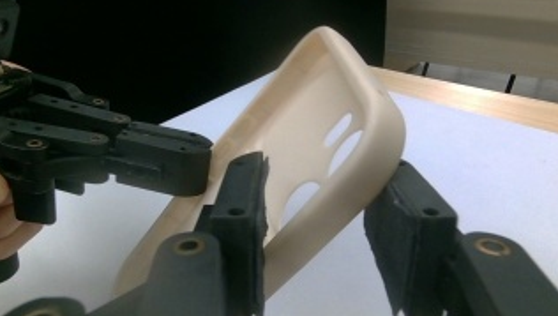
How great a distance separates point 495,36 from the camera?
4.488 ft

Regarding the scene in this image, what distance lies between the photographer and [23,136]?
5.83 inches

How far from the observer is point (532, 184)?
29.6cm

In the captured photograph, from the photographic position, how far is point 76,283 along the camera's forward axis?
29.5cm

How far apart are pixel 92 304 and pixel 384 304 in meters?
0.202

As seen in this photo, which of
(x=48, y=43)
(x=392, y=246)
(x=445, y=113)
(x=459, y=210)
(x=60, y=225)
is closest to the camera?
(x=392, y=246)

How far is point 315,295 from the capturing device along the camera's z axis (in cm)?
24.7

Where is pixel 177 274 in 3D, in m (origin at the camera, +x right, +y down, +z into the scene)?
(-0.016, 0.018, 0.061)

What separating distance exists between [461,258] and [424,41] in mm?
1697

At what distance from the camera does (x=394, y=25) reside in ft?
5.407

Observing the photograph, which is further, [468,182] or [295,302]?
[468,182]

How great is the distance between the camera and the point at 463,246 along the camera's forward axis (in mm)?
68

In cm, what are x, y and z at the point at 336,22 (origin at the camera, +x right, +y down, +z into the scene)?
(21.1, -49.8, 140.4)

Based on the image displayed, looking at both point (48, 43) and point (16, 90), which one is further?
point (48, 43)

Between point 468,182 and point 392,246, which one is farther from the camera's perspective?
point 468,182

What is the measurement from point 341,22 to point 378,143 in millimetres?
1408

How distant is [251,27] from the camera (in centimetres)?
142.3

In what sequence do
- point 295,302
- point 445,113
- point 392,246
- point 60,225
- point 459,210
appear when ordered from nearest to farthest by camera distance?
point 392,246 → point 295,302 → point 459,210 → point 60,225 → point 445,113

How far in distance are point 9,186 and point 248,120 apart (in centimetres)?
9.8

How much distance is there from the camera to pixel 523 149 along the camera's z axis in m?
0.333

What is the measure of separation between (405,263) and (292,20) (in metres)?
1.562

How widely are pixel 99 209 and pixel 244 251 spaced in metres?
0.346

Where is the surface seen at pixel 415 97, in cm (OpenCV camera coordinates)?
(17.6, -7.7, 49.2)
